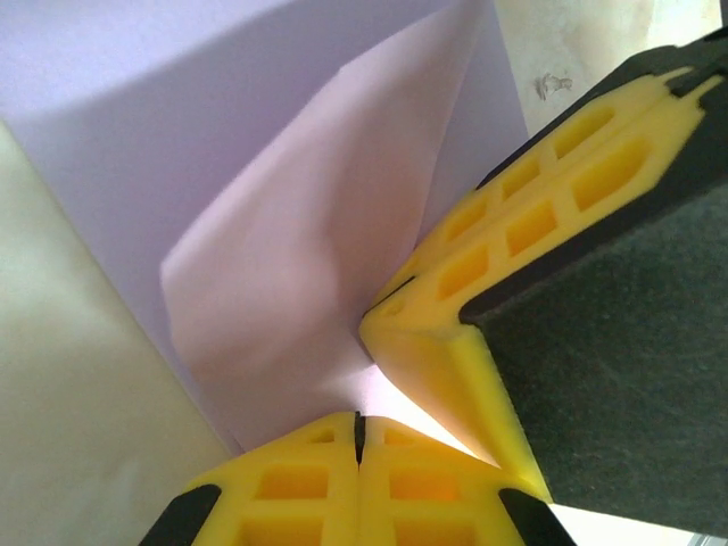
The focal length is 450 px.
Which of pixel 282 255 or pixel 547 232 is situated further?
pixel 282 255

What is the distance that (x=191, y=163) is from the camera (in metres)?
0.073

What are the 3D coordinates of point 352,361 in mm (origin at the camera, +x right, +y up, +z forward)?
(-1, -18, 94)

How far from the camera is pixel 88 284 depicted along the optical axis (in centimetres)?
6.7

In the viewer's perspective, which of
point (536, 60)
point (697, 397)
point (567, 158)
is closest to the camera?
point (697, 397)

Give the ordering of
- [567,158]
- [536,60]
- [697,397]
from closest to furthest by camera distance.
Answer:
1. [697,397]
2. [567,158]
3. [536,60]

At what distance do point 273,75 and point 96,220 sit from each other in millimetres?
38

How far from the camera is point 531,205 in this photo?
64 millimetres

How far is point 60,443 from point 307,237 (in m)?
0.052

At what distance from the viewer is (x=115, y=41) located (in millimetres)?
65

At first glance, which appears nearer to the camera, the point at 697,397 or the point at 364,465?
the point at 697,397

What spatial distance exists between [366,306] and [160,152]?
0.048 meters

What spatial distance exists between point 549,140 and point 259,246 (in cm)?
5.5

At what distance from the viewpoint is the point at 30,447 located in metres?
0.066

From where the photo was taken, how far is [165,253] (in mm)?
72

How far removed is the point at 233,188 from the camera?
0.252 feet

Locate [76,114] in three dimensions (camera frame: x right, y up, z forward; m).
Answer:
(-0.040, 0.023, 0.064)

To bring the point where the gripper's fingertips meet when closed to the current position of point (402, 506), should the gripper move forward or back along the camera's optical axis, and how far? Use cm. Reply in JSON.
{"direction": "back", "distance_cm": 3.4}

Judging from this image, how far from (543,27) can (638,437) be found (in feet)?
0.330

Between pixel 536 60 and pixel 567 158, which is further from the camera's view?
pixel 536 60

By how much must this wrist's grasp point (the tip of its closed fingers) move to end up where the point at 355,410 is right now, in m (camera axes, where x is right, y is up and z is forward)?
(-0.001, 0.006, 0.002)

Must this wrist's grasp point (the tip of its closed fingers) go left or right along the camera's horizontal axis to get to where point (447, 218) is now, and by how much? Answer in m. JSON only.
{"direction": "right", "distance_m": 0.018}

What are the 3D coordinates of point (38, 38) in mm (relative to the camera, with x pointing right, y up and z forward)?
(-43, 33, 60)

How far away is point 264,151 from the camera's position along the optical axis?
0.079 metres

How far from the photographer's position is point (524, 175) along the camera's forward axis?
0.078 m

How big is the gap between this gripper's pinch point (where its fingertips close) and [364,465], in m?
0.024
